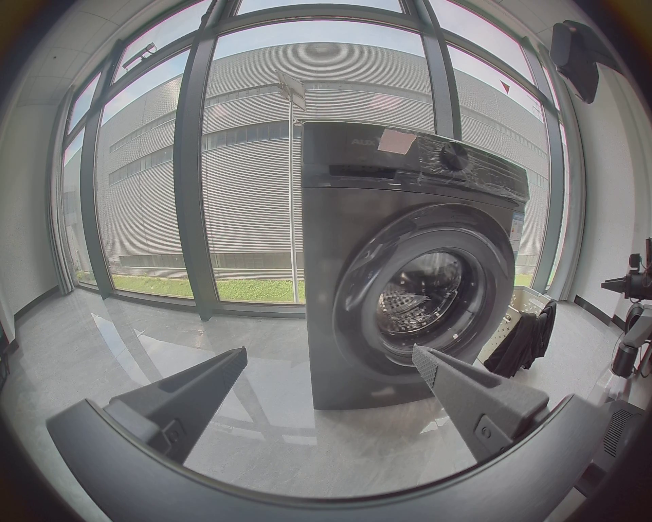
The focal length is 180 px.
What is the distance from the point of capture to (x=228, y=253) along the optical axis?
3.343 ft

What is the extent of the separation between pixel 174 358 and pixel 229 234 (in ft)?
2.496

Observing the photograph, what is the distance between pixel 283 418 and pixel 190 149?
1344 mm

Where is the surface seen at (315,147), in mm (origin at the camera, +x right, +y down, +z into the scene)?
(-17, -190, 265)

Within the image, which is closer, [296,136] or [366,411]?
[366,411]

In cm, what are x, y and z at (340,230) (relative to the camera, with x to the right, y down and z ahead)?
(2.7, -5.4, 31.6)

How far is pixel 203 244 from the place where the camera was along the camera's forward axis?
0.954m

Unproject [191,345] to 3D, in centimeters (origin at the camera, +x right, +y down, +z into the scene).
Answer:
(-74.1, 46.6, 77.2)

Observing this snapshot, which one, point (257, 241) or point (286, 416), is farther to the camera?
point (257, 241)

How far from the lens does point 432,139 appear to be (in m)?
0.262

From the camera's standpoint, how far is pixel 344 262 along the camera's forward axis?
1.095 feet

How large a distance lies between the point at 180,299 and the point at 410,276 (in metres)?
1.521

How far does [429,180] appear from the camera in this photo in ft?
0.914

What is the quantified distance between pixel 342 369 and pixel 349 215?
39.0 centimetres

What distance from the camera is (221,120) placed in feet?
2.504

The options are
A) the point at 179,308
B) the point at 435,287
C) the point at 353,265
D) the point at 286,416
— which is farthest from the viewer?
the point at 179,308

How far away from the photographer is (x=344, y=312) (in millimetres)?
334

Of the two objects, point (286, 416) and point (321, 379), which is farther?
point (286, 416)

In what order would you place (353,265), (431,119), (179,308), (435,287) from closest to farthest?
(353,265) → (435,287) → (431,119) → (179,308)

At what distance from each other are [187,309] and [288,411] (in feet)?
3.428

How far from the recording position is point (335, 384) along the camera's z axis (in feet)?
1.485

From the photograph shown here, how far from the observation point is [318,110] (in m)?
0.768

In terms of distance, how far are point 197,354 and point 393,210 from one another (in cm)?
105.6
